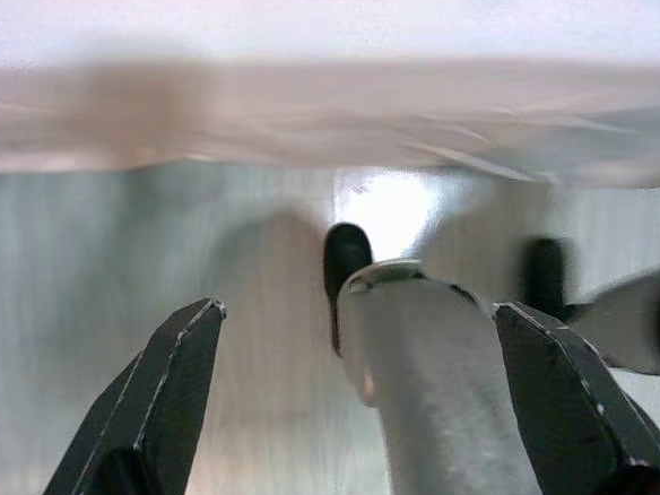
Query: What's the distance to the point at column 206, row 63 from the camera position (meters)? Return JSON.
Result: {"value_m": 0.220}
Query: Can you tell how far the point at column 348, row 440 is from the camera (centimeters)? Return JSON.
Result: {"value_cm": 65.2}
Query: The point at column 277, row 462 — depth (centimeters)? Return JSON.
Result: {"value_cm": 64.5}
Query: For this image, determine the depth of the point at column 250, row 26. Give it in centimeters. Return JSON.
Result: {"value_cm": 20.5}
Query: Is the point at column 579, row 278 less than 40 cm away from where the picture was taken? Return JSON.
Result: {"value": false}
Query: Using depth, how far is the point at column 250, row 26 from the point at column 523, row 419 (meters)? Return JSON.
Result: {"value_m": 0.189}
